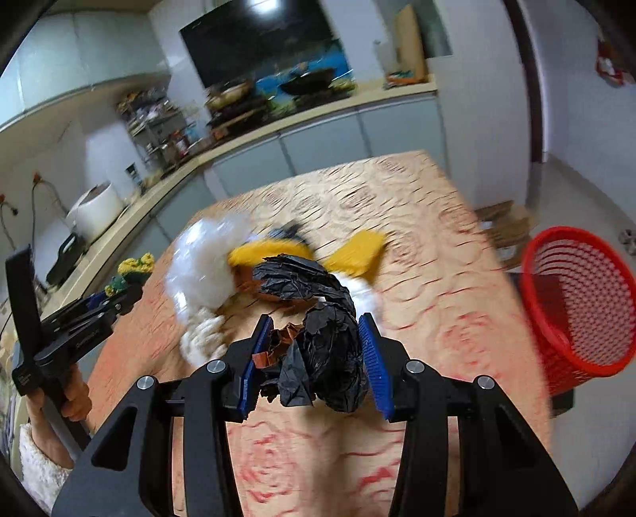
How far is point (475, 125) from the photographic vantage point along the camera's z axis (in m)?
0.65

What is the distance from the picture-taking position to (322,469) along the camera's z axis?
0.13 metres

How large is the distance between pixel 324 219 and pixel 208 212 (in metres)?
0.40

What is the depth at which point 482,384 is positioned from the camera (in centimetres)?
6.2

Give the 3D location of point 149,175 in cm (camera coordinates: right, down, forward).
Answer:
(-91.4, -46.6, 105.4)

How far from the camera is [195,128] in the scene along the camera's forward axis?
51.66 inches

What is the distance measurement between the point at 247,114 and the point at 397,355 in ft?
4.05

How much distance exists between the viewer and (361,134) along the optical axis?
0.97 metres

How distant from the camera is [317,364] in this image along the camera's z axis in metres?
0.11

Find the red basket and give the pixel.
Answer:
(576, 298)

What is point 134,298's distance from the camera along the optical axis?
195 millimetres

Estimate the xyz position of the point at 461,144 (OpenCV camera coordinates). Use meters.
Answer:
(0.606, -0.489, 0.806)

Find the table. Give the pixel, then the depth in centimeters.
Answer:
[437, 278], 22.7 centimeters

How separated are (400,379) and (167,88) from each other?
1980 millimetres

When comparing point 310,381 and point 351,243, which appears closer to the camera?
point 310,381

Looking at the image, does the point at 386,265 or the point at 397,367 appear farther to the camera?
the point at 386,265

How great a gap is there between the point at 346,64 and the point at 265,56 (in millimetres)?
503

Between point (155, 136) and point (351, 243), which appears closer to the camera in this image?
point (351, 243)

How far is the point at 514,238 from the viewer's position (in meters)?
0.78
